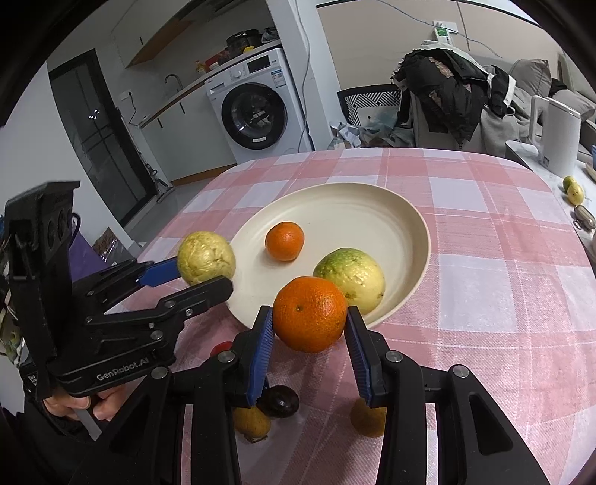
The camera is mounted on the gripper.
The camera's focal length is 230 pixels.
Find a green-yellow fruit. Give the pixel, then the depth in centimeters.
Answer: (354, 274), 13.9cm
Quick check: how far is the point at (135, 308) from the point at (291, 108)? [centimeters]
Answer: 153.7cm.
